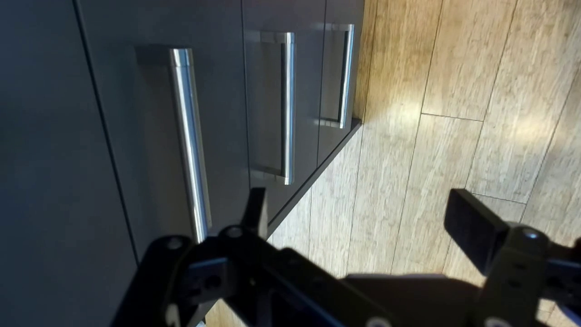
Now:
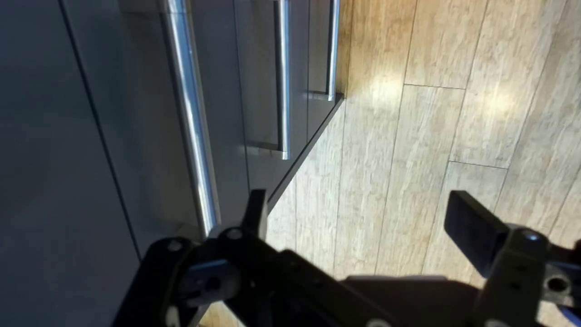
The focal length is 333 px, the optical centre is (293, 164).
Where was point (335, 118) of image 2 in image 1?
[352, 142]
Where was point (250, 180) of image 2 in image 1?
hidden
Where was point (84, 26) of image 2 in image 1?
[105, 75]
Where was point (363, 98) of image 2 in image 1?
[380, 124]
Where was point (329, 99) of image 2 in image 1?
[341, 126]
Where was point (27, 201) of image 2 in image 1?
[47, 216]
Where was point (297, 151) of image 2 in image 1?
[305, 174]
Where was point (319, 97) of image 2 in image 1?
[331, 124]
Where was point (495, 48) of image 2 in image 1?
[514, 82]
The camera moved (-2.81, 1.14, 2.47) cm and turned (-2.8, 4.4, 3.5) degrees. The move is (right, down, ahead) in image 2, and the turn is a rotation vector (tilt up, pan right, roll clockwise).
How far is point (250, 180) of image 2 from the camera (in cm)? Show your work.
Match in image 1: hidden, so can't triangulate
Depth by eye ≈ 36.5 cm
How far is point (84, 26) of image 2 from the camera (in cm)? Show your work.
Match in image 1: (105, 75)
Lens distortion: small
With the camera's turn undone = (105, 75) rotated by (2.8, -4.4, -3.5) degrees = (61, 66)
Parallax in y = 66 - 26 = 40 px
Pixels from centre = 66 - 164 = -98 px
Depth = (focal length * move down - pixels from centre * move ahead) / parallax = (333 * 1.14 - (-98) * 2.47) / 40 = (379.62 - (-242.06)) / 40 = 621.68 / 40 = 15.5 cm
